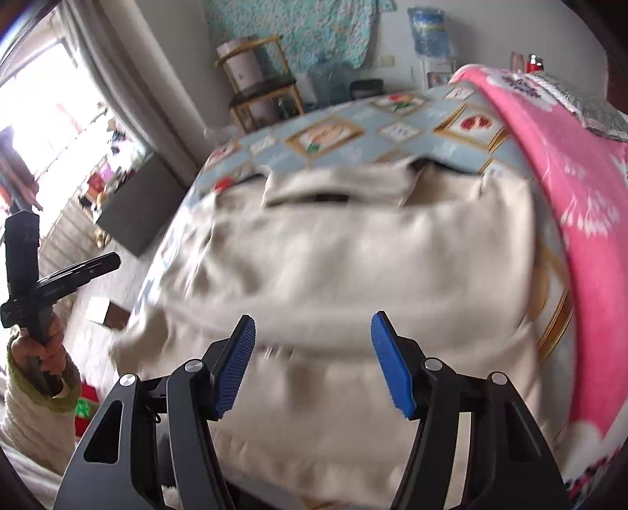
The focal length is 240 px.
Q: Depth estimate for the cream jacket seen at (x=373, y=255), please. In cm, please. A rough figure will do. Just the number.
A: 23
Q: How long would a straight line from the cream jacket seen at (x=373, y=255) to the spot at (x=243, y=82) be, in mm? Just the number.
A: 1743
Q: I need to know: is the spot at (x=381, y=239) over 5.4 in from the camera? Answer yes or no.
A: Yes
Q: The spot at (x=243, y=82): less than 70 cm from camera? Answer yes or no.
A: No
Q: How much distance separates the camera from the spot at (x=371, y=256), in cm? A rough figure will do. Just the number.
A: 23
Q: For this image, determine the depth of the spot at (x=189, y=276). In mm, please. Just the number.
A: 281
